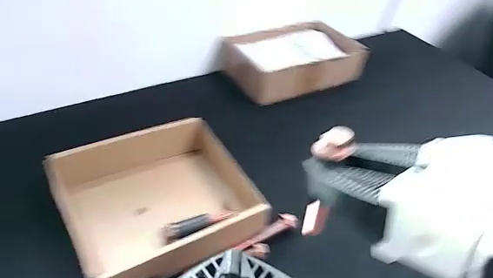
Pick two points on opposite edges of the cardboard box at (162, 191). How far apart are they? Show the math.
True size ≈ 16.2 cm
Edges: (69, 234), (232, 159)
Size in pixels = √((232 - 69)² + (234 - 159)²) = 179 px
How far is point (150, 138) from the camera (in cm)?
41.2
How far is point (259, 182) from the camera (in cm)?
43.7
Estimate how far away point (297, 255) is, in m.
0.378
